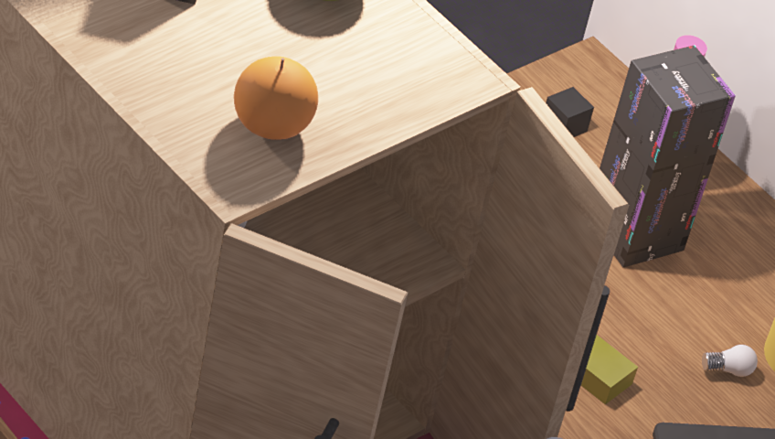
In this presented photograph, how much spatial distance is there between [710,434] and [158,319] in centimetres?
58.5

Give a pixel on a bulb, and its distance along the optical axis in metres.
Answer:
(731, 360), 2.524 metres

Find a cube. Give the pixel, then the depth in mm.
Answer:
[571, 110], 2713 mm

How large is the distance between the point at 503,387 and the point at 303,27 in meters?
0.355

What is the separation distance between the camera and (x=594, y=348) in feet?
8.219

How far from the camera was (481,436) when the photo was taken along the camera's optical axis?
235.0 cm

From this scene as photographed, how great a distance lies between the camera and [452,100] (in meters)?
2.128

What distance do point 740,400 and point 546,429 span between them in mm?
334

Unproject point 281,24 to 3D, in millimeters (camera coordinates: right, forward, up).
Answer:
(-83, 2159, 151)

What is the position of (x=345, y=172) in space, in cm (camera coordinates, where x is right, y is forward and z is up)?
(-3.1, 206.2, 3.5)

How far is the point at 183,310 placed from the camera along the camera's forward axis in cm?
209.3

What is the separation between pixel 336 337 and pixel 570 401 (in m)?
0.337

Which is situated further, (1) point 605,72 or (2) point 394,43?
(1) point 605,72

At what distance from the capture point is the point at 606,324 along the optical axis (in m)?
2.563

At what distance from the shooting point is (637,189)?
100.79 inches

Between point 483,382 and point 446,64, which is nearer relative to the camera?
point 446,64

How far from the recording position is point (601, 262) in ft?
6.934

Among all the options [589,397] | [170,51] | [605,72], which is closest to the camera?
[170,51]

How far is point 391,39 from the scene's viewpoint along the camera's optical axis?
216.6 centimetres
